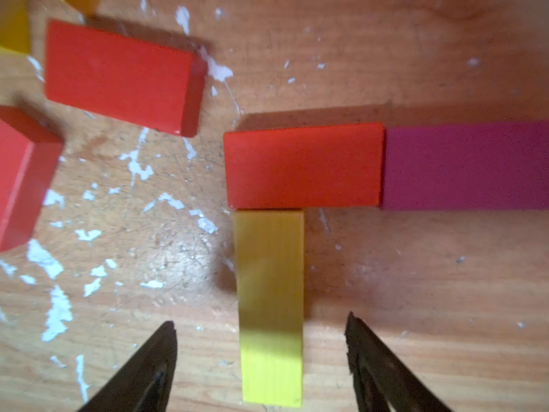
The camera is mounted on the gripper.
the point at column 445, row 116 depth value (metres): 0.094
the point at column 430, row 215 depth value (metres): 0.103
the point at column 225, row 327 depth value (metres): 0.123
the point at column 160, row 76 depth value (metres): 0.083
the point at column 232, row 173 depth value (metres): 0.090
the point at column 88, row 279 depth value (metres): 0.124
